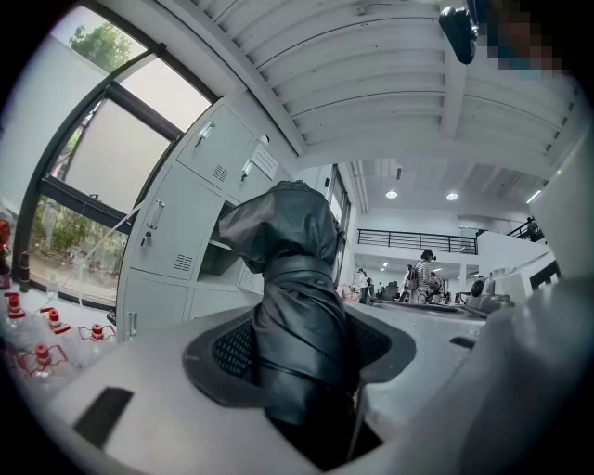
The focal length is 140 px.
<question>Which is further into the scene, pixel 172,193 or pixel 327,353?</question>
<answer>Pixel 172,193</answer>
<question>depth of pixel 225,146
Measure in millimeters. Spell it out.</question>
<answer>Five hundred ninety-nine millimetres</answer>
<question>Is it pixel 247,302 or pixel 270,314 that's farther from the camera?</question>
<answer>Pixel 247,302</answer>
